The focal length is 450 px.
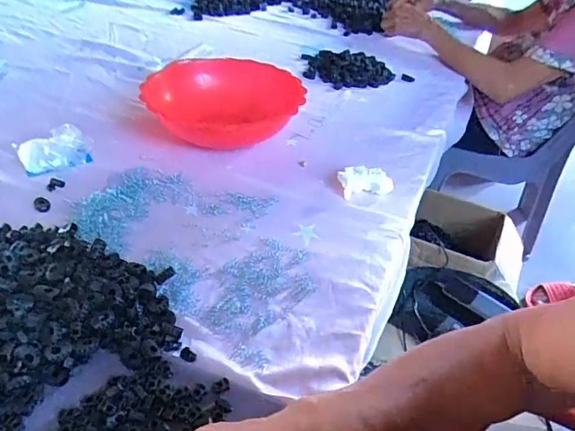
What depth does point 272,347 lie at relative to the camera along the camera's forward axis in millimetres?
428

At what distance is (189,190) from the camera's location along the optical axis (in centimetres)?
61.2

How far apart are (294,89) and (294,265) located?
37.1 centimetres

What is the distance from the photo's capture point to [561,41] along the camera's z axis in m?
0.800

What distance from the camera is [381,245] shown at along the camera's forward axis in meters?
0.538

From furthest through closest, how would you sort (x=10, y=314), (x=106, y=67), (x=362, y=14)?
(x=362, y=14) → (x=106, y=67) → (x=10, y=314)

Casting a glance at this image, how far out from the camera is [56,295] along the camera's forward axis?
16.09 inches

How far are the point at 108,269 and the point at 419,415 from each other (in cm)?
32.2

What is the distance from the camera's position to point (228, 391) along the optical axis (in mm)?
377

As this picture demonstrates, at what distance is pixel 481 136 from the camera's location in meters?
1.025

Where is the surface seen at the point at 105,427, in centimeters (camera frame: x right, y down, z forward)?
(-13.8, 16.1, 34.2)

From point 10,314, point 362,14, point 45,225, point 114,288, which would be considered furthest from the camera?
point 362,14

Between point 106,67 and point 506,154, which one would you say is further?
point 506,154

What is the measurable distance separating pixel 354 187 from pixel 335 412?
1.178 feet

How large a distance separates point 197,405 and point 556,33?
88.4cm

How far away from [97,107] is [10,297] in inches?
19.01

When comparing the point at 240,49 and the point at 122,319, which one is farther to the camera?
the point at 240,49

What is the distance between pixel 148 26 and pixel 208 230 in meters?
0.769

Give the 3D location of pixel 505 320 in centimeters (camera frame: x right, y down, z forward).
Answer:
(17.0, 8.2, 35.1)

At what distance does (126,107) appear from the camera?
31.15 inches

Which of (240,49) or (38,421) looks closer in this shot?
(38,421)

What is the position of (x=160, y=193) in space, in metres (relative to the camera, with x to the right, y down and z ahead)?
(-0.170, -0.029, 0.601)

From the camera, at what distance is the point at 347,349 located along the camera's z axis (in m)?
0.430
